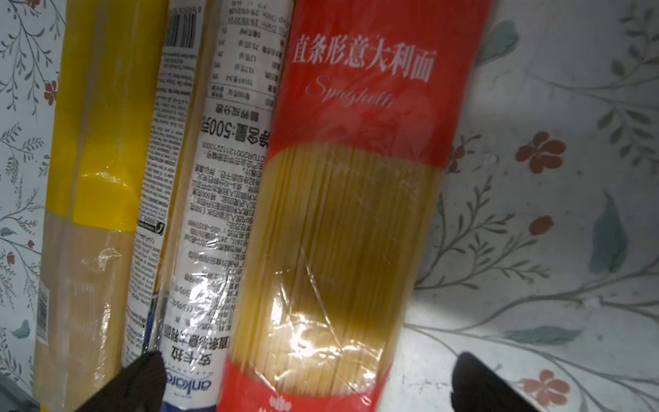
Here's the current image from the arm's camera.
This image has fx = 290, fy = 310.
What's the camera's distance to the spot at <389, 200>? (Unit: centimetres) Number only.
13
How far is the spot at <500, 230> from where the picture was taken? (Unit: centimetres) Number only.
14
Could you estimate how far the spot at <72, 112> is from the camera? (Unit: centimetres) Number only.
17
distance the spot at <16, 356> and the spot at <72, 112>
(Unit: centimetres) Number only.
23
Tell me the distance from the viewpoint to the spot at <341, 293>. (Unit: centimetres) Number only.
13
